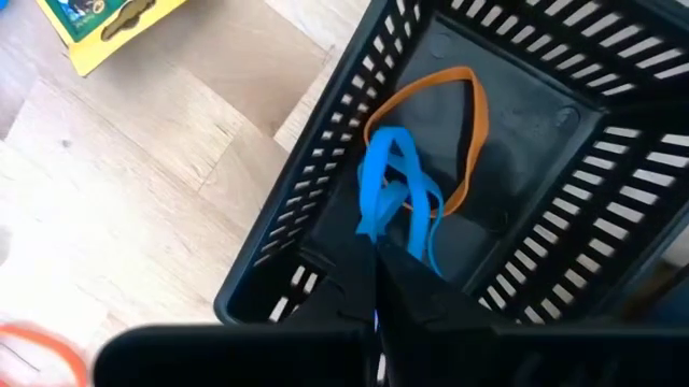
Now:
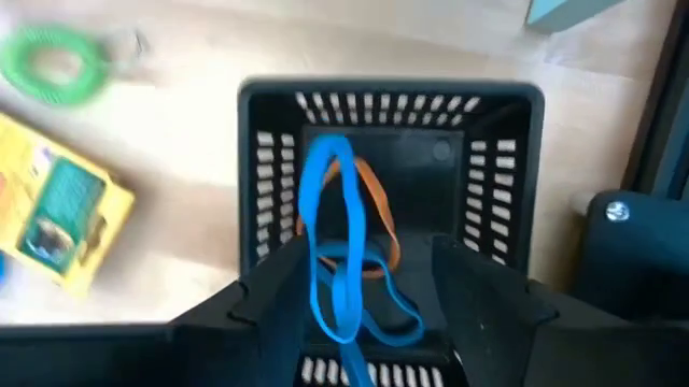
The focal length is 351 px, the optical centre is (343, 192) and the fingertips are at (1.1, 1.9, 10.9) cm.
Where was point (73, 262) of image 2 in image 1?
[95, 30]
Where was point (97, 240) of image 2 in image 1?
[136, 18]
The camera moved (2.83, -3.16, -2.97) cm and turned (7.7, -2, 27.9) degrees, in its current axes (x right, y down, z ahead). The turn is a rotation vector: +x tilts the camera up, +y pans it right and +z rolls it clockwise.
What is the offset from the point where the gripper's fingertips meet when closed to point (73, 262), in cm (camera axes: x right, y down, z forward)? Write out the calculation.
Same point in image 1: (95, 30)
Lens distortion: small
Corrected for the turn = (95, 30) rotated by (-7.7, 2, -27.9) degrees = (86, 208)
Shift in y = 208 - 262 = -54 px
Pixels from centre = 208 - 192 = 16 px
Depth = (focal length * move down - pixels from centre * move ahead) / shift = (351 * (-3.16) - 16 * (-2.97)) / (-54) = (-1109.16 - (-47.52)) / (-54) = -1061.64 / (-54) = 19.7 cm
Right of the camera ~ -15.3 cm
Down from the camera ~ 4.0 cm
From the fingertips = (right, down, depth) - fingertips = (-15.3, 4.0, 19.7) - (1.1, 1.9, 10.9) = (-16.4, 2.1, 8.8) cm
If I closed now, would that point be between the fingertips? no
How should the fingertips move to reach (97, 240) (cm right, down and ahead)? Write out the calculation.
Same point in image 1: (136, 18)
Lens distortion: small
Corrected for the turn = (136, 18) rotated by (-7.7, 2, -27.9) degrees = (116, 180)
Shift in y = 180 - 240 = -60 px
Pixels from centre = 180 - 192 = -12 px
Depth = (focal length * move down - pixels from centre * move ahead) / shift = (351 * (-3.16) - (-12) * (-2.97)) / (-60) = (-1109.16 - 35.64) / (-60) = -1144.8 / (-60) = 19.1 cm
Right of the camera ~ -13.5 cm
Down from the camera ~ 2.7 cm
From the fingertips = (right, down, depth) - fingertips = (-13.5, 2.7, 19.1) - (1.1, 1.9, 10.9) = (-14.6, 0.8, 8.2) cm
If I closed now, would that point be between the fingertips? no
